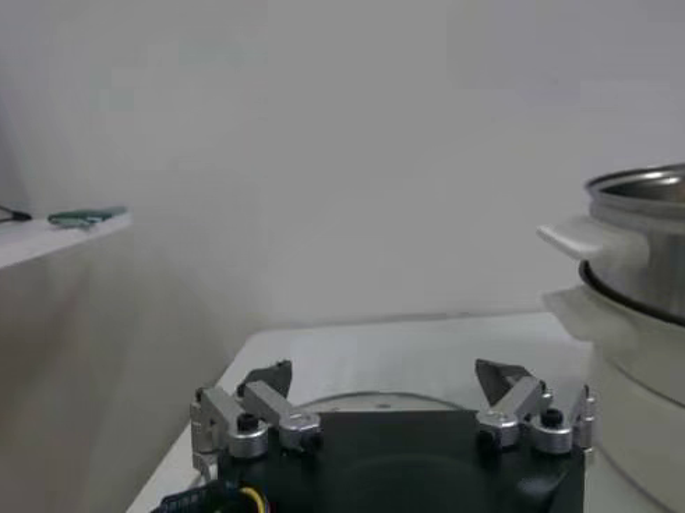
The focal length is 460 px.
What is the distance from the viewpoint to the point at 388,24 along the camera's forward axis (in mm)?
604

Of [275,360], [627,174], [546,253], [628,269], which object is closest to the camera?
[628,269]

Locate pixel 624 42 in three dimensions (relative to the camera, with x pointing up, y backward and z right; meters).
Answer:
(0.276, -0.574, 0.364)

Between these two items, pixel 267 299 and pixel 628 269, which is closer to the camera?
pixel 628 269

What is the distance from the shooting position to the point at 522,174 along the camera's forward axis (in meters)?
0.627

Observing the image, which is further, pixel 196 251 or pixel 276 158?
pixel 196 251

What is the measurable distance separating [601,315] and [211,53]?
584 mm

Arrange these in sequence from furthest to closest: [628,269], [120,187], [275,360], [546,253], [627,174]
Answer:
[120,187] > [546,253] > [275,360] > [627,174] > [628,269]

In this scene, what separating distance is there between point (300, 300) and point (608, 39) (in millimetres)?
552

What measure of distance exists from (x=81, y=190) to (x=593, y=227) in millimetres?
695

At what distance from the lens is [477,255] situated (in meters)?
0.661

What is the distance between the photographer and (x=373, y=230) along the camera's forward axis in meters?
0.670

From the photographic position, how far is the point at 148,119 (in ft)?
2.198

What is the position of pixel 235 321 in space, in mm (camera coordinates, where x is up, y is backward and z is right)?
(-102, -725, -168)

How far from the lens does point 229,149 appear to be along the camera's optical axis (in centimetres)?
66.6

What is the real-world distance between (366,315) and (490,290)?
189 millimetres

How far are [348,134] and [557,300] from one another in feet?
1.263

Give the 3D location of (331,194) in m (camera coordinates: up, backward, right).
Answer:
(0.089, -0.665, -0.015)

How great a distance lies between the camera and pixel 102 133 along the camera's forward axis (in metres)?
0.682

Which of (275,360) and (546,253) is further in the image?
(546,253)

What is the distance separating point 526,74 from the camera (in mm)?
597

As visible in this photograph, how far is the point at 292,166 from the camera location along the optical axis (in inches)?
26.03

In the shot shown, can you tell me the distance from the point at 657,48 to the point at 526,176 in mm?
225
